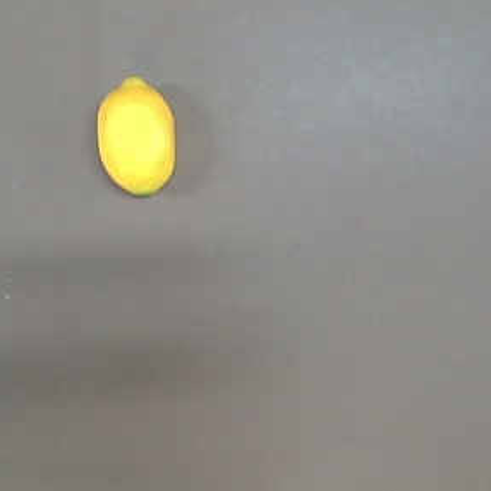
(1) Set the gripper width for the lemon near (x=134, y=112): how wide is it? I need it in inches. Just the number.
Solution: 2.3
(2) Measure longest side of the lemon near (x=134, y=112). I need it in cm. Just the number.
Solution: 8.9
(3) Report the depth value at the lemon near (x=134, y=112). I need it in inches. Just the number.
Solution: 19.7
